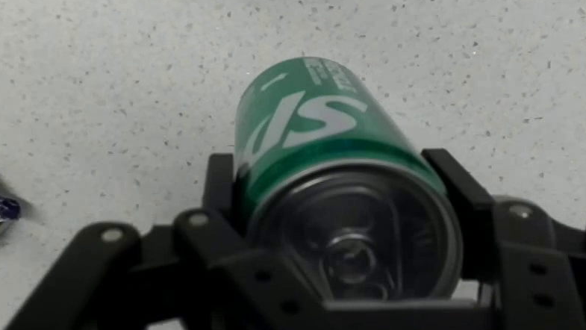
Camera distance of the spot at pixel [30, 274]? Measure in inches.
~12.6 inches
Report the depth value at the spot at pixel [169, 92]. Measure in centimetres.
~28.7 centimetres
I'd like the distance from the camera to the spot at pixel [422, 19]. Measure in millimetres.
~279 millimetres
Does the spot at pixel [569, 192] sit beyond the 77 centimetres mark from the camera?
nope
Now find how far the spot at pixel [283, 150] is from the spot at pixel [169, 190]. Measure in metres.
~0.182 metres
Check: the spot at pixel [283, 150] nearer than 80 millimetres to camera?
nope
